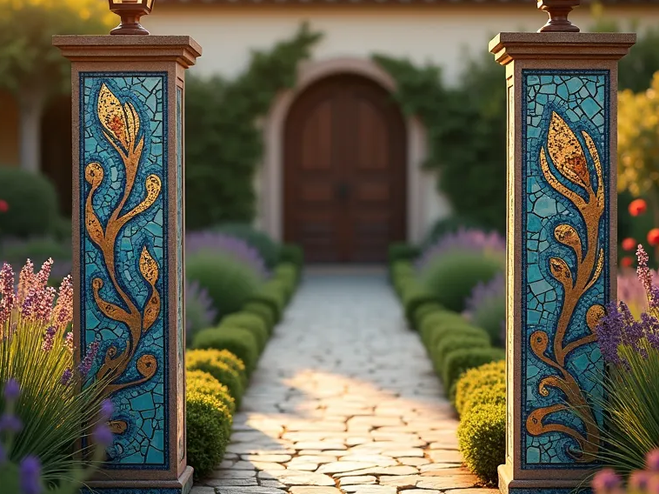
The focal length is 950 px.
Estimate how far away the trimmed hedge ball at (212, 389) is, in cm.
545.7
